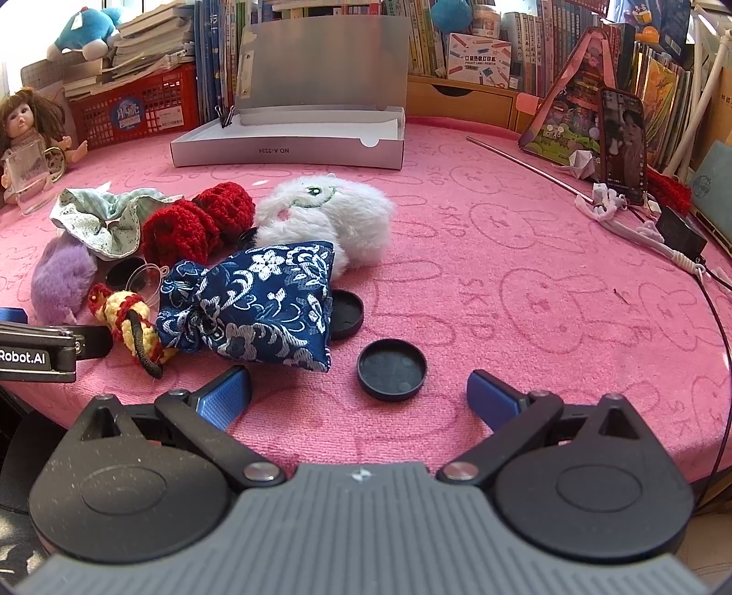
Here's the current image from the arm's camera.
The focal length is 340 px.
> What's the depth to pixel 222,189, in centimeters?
Its depth is about 22.0 cm.
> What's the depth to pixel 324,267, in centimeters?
Its depth is about 17.2 cm.
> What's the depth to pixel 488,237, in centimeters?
Its depth is about 26.1 cm.
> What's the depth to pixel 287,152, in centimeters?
Its depth is about 36.3 cm.
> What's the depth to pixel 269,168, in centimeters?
Its depth is about 36.1 cm.
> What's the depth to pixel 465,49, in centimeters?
Its depth is about 48.3 cm.
